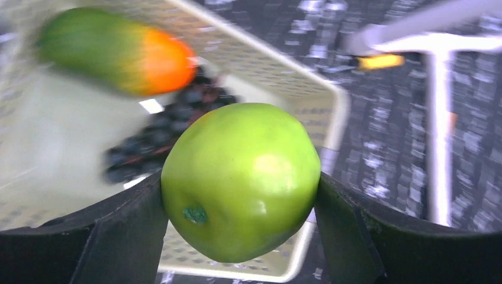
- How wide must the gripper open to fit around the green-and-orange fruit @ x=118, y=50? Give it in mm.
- I'd put it at 60 mm.
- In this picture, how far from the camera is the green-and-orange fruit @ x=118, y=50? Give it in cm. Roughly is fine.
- 21 cm, roughly.
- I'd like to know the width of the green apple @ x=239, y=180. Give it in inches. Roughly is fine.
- About 3 in.
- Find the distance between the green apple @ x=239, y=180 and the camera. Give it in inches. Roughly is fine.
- It's about 4 in away.
